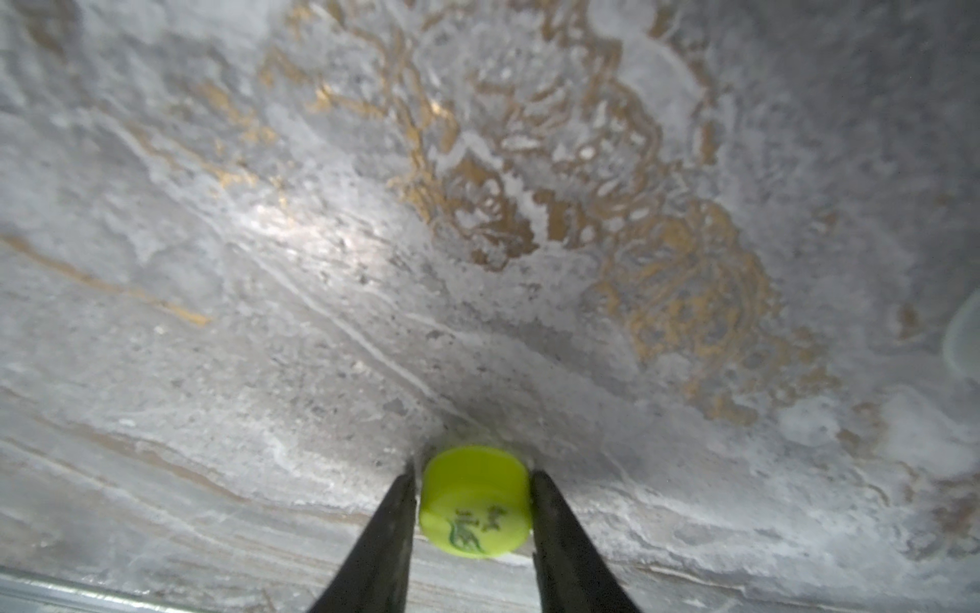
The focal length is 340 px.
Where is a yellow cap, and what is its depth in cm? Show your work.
Position in the image: (474, 509)
Opposite edges: (420, 501), (530, 501)
Apparent size = 530 - 420 = 110 px
Real size ≈ 2.7 cm
Depth = focal length · real size / apparent size = 340 · 2.7 / 110 = 8.3 cm
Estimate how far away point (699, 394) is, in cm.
7.8
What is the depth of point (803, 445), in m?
0.084
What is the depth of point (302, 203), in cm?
6.1
